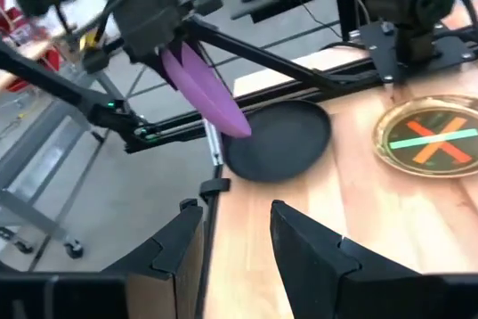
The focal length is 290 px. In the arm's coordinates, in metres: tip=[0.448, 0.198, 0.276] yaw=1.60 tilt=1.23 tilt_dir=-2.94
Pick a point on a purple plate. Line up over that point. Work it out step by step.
Purple plate: at (201, 89)
Spot straight below the gripper: below the picture
Gap right in the picture ≈ -0.065 m
Gap up in the picture ≈ 0.274 m
Picture right, in the arm's axes = (cos(yaw), sin(yaw)) = (cos(1.60), sin(1.60)) = (-0.029, 1.000)
Picture up, in the arm's axes = (-sin(yaw), cos(yaw)) = (-1.000, -0.029)
Move = gap right · picture right + gap up · picture up = -0.065 · (-0.029, 1.000) + 0.274 · (-1.000, -0.029) = (-0.272, -0.073) m
Target = tip + move = (0.448, 0.198) + (-0.272, -0.073) = (0.176, 0.125) m
Length of the move = √((-0.272)² + (-0.073)²) = 0.282 m
Lined up already (within 0.02 m)? 0.282 ≥ 0.02, so no
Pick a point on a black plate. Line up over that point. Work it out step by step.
Black plate: at (277, 138)
Spot straight below the gripper: below the picture
Gap right in the picture ≈ -0.007 m
Gap up in the picture ≈ 0.359 m
Picture right, in the arm's axes = (cos(yaw), sin(yaw)) = (cos(1.60), sin(1.60)) = (-0.029, 1.000)
Picture up, in the arm's axes = (-sin(yaw), cos(yaw)) = (-1.000, -0.029)
Move = gap right · picture right + gap up · picture up = -0.007 · (-0.029, 1.000) + 0.359 · (-1.000, -0.029) = (-0.359, -0.017) m
Target = tip + move = (0.448, 0.198) + (-0.359, -0.017) = (0.089, 0.181) m
Length of the move = √((-0.359)² + (-0.017)²) = 0.359 m
Lined up already (within 0.02 m)? 0.359 ≥ 0.02, so no
